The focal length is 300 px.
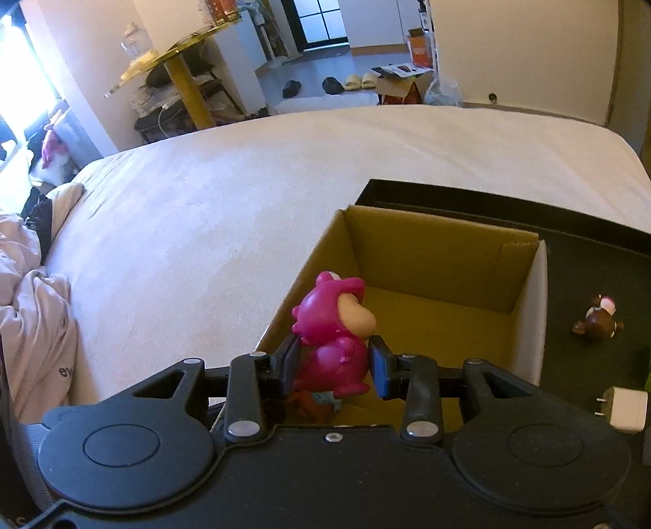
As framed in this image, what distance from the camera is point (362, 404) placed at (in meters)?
0.212

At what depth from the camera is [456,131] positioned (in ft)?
1.379

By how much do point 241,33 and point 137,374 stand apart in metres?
2.783

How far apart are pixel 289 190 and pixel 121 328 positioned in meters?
0.311

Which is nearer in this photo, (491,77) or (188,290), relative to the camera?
(188,290)

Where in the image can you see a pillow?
(65, 200)

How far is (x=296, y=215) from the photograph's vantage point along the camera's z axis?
0.384m

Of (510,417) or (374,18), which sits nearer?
(510,417)

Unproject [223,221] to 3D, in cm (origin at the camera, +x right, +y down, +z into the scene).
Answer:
(-16.0, -7.0, 41.5)

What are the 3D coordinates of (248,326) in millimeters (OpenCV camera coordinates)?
(-87, 57, 295)

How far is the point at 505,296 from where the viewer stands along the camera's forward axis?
0.218 meters

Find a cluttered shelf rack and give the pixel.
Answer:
[178,101]

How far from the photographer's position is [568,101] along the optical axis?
944 millimetres

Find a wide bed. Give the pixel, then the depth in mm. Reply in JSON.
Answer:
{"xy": [228, 195], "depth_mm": 455}

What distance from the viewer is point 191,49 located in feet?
3.492

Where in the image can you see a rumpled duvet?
(32, 293)

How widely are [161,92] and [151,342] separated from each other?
1.538m

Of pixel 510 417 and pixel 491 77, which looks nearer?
pixel 510 417

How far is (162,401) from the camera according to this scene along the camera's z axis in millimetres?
60

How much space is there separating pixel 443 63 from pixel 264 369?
1.472 m

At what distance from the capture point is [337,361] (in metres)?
0.120
